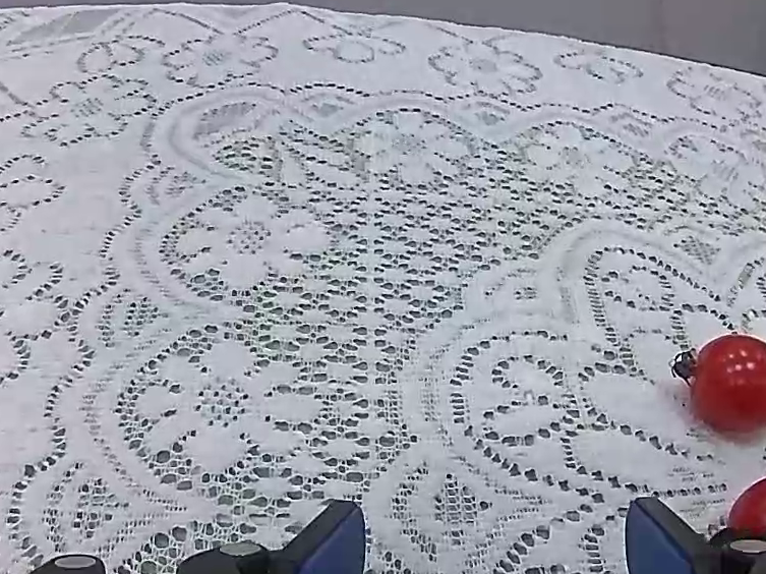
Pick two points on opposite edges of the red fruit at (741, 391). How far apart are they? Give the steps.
True size ≈ 3.1 cm
Edge pixels: (716, 339), (760, 428)
Size in the image = √((760 - 716)² + (428 - 339)²) = 99 px
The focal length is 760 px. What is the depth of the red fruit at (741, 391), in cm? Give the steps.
Depth = focal length × true size / size in the image = 760 × 3.1 / 99 = 23.8 cm
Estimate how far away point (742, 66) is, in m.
1.532
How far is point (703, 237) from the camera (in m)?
0.310
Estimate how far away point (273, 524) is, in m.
0.183
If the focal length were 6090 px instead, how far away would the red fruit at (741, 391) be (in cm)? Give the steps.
Depth = focal length × true size / size in the image = 6090 × 3.1 / 99 = 190.7 cm
